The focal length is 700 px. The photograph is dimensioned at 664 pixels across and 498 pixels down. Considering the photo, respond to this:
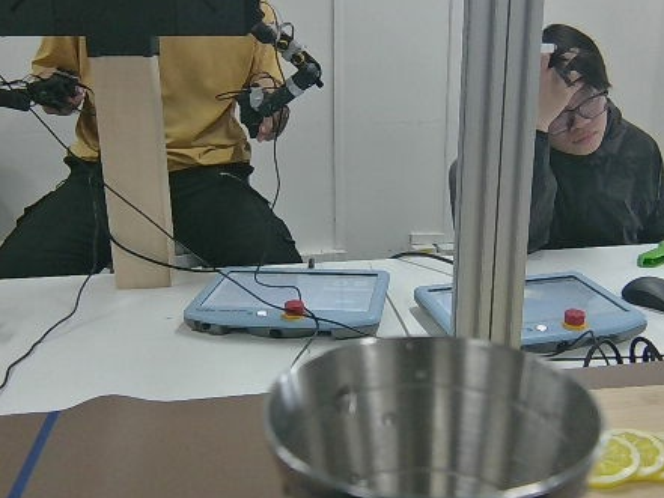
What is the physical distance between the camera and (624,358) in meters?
0.931

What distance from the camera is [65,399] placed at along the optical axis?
873 millimetres

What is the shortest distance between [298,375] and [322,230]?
7.681 feet

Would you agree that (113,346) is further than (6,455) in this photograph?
Yes

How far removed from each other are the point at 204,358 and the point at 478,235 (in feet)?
1.628

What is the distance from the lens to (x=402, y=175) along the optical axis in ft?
8.528

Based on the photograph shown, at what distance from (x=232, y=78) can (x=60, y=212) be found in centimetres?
46.4

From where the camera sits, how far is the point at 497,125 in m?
0.587

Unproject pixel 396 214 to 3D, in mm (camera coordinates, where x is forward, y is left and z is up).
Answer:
(2640, -245, 131)

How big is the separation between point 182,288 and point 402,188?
4.944 feet

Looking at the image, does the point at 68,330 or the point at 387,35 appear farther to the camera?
the point at 387,35

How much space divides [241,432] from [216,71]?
43.13 inches

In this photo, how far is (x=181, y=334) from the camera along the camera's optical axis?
104.7cm

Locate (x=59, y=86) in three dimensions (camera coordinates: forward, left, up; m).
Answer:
(1.401, 0.537, 0.321)

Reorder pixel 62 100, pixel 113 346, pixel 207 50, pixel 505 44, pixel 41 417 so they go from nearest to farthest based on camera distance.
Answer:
pixel 505 44
pixel 41 417
pixel 113 346
pixel 62 100
pixel 207 50

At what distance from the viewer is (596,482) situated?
0.485 metres

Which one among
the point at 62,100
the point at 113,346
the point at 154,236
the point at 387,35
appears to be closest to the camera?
the point at 113,346

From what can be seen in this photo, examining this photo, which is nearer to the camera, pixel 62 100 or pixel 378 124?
pixel 62 100

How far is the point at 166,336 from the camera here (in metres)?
1.043

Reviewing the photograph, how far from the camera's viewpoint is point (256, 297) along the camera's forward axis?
1101 millimetres

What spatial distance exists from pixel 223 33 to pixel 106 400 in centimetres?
68.8

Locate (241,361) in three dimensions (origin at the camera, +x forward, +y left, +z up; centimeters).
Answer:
(95.5, 12.2, -15.3)

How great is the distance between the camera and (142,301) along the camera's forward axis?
46.33 inches
